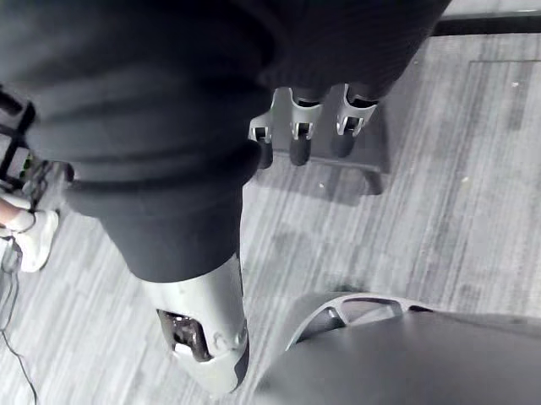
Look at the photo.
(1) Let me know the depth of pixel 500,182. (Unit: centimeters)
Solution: 50.0
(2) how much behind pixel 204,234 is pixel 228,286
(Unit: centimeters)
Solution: 2.1
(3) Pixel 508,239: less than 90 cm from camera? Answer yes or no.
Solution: Yes
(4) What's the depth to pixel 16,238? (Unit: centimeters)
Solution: 105.5
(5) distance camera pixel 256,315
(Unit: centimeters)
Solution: 62.7
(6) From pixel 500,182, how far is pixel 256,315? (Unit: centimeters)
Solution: 59.4
